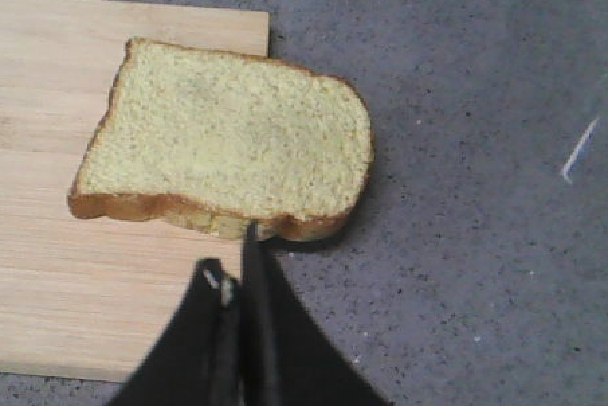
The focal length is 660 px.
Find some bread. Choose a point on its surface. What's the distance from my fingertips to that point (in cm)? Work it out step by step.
Where the fingertips would meet: at (242, 307), depth ≈ 11.7 cm
Bread: at (212, 141), depth ≈ 33.4 cm
Forward = object depth - fingertip depth = 33.4 - 11.7 = 21.7 cm
Right of the fingertips ≈ -0.9 cm
Down from the fingertips ≈ -2.4 cm
Total distance = √(forward² + right² + down²) = √(21.7² + (-0.9)² + (-2.4)²) = 21.9 cm
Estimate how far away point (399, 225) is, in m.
0.343
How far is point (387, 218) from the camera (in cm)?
34.6
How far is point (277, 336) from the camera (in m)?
0.085
